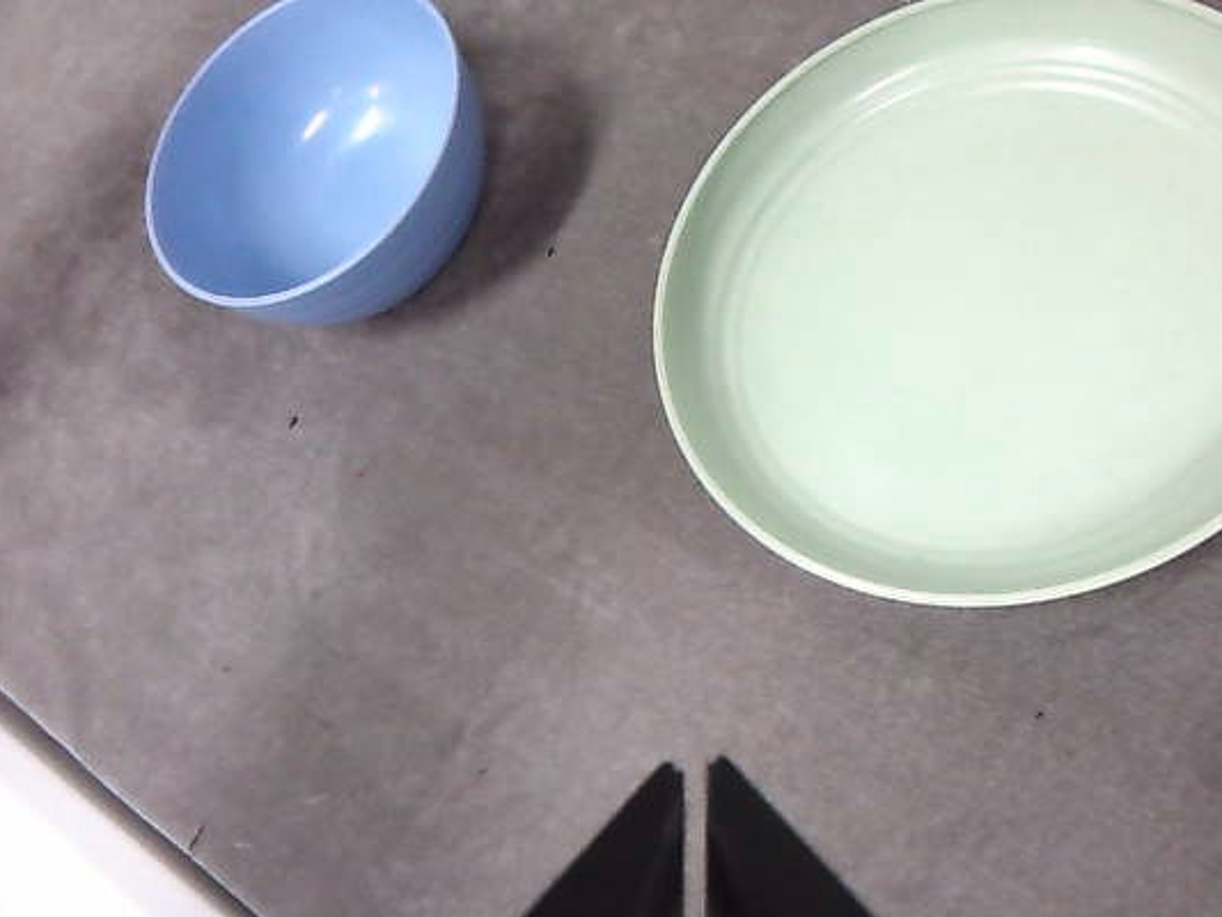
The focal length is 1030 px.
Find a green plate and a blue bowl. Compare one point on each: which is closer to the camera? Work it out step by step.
Green plate: pixel (1016, 292), depth: about 32.0 cm
Blue bowl: pixel (317, 161), depth: about 43.0 cm
Compare the depths: 32.0 < 43.0
Answer: green plate
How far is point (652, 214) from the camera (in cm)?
37.7
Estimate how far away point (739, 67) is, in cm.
38.3
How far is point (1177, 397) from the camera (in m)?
0.294
